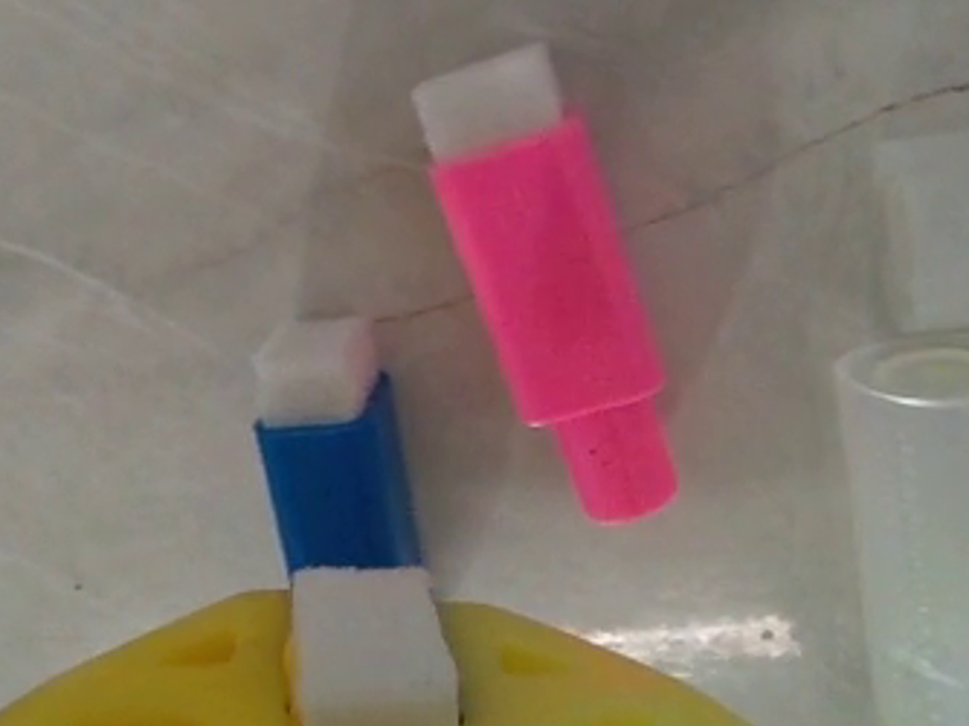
<question>Drawing a vertical line through the blue cap seen at (337, 477), how many of the pink cap seen at (549, 277) and the blue cap seen at (337, 477) lie strictly to its right in the picture: none or one?</question>
<answer>One</answer>
<question>Which way do you tap the small white block seen at (372, 663), right or left in this view, to close the gap between it and the pink cap seen at (549, 277)?</question>
<answer>Right</answer>
<question>If the robot collected items in top-down order as shown in the photo, which of the pink cap seen at (549, 277) or the small white block seen at (372, 663) would be collected later?</question>
<answer>The small white block</answer>
<question>Turn the image a quarter turn anticlockwise: which of the small white block seen at (372, 663) or the pink cap seen at (549, 277) is then nearer the right-hand edge?</question>
<answer>The small white block</answer>
